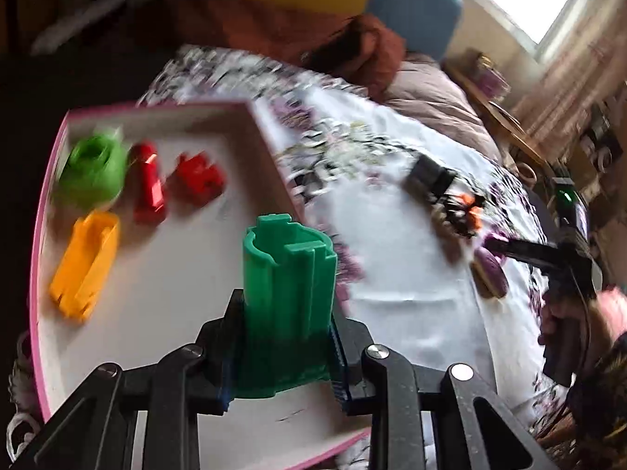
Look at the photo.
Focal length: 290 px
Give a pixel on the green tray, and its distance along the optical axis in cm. I can't tell, because I don't see any green tray.
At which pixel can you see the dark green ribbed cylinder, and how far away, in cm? (287, 283), 7.7 cm
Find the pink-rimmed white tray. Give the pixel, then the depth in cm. (150, 291), 16.5 cm
